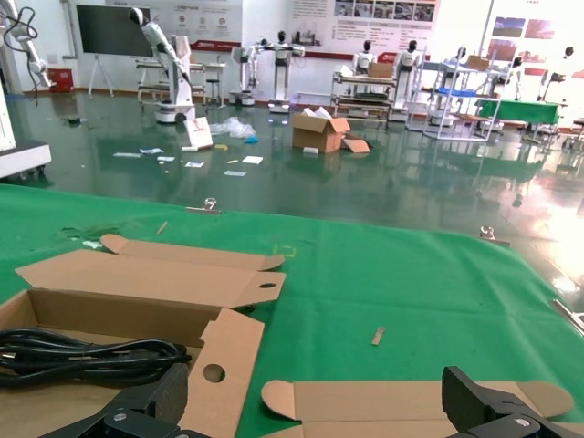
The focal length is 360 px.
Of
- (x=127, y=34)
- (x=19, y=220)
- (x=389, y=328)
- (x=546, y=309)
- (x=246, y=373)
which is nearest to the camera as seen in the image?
(x=246, y=373)

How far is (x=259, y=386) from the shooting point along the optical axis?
369 millimetres

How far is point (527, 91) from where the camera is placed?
4.574 metres

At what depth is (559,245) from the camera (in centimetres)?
226.7

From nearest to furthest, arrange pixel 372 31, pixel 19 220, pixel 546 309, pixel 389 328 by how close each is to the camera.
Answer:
1. pixel 389 328
2. pixel 546 309
3. pixel 19 220
4. pixel 372 31

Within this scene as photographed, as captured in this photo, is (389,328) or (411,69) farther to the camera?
(411,69)

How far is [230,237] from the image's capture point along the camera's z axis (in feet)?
2.138

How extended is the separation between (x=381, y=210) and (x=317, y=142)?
1499 millimetres

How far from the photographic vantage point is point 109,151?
3242 mm

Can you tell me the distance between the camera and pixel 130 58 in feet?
15.242

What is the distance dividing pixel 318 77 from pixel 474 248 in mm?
5044

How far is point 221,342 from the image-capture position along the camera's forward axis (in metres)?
0.334

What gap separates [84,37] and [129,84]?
72.1 centimetres

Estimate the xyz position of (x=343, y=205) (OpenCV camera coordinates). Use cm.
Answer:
(36.6, -11.5, 264.8)

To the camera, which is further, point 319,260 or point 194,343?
point 319,260

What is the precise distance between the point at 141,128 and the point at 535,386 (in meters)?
4.360

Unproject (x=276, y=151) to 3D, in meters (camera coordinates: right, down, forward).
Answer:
(-0.178, -0.728, 3.757)

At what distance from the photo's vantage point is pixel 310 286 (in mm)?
536

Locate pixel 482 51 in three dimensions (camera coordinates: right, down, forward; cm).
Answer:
(244.3, -220.4, 459.0)

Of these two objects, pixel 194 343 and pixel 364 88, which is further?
pixel 364 88

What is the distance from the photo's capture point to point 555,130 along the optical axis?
15.079ft

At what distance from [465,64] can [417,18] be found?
102.2 cm

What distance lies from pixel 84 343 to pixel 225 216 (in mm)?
401
